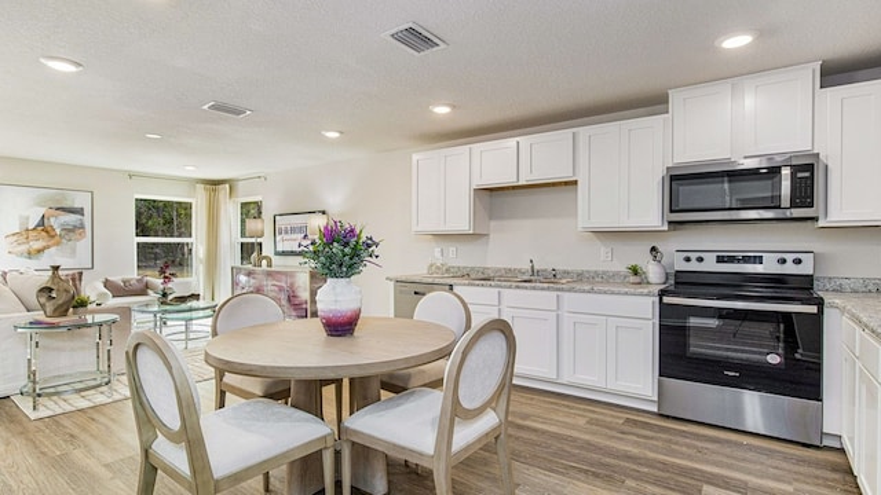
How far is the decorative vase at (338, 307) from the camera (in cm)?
222.9
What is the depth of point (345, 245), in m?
2.262
